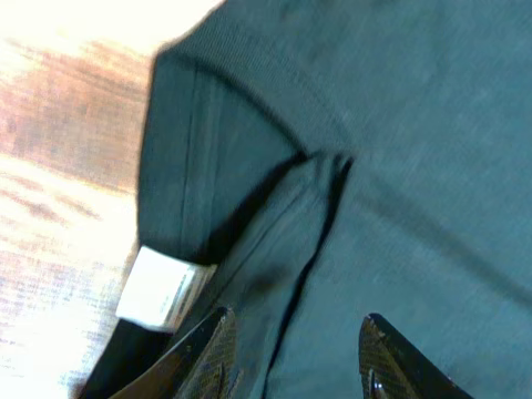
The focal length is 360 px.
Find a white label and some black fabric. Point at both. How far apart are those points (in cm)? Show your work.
White label: pixel (167, 280), depth ≈ 14.6 cm
Black fabric: pixel (452, 112), depth ≈ 18.3 cm
Gap across the image ≈ 15.3 cm
Depth gap = 18.3 − 14.6 = 3.7 cm
Distance = √(gap across the image² + depth gap²) = √(15.3² + 3.7²) = 15.7 cm
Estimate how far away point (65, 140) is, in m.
0.13
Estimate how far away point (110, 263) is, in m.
0.14
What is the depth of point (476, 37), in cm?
18.0
